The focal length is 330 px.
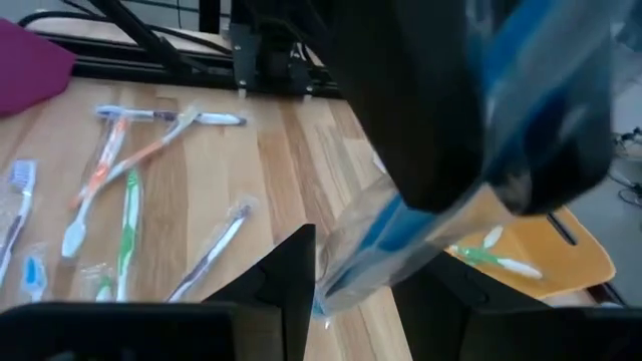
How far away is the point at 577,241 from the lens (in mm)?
383

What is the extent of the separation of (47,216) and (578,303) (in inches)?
23.78

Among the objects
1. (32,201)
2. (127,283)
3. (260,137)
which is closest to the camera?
(127,283)

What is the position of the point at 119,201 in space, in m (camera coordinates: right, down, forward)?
(-0.207, 0.020, 0.333)

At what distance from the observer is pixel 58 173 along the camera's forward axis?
335mm

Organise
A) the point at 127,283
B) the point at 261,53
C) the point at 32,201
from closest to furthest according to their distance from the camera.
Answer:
1. the point at 127,283
2. the point at 32,201
3. the point at 261,53

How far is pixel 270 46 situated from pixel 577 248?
1.589 ft

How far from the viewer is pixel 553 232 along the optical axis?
40.4 cm

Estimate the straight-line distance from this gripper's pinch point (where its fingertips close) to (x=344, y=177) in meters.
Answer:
0.341

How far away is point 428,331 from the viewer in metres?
0.074

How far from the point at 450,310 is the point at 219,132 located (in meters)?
0.422

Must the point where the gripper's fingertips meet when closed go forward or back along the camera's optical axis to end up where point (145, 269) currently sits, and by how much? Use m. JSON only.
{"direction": "forward", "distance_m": 0.186}

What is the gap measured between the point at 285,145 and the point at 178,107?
6.22 inches

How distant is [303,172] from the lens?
1.420 feet

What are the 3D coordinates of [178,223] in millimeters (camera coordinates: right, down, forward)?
(-148, 43, 336)

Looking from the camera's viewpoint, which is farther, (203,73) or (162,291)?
(203,73)

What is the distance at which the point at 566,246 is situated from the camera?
390mm

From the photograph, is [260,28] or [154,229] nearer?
[154,229]

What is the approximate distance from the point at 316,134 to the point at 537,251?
337 millimetres

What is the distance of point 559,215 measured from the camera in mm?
404

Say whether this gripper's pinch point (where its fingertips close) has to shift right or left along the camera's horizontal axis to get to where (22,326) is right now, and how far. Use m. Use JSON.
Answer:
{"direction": "left", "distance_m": 0.044}

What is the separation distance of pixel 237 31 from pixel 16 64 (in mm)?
317

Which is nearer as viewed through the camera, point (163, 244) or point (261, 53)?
point (163, 244)

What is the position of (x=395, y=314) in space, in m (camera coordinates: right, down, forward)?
(0.076, 0.136, 0.332)

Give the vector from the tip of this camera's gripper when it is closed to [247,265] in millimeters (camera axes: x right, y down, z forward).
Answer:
(-84, 65, 216)

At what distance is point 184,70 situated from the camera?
478 millimetres

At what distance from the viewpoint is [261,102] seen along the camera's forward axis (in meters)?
0.513
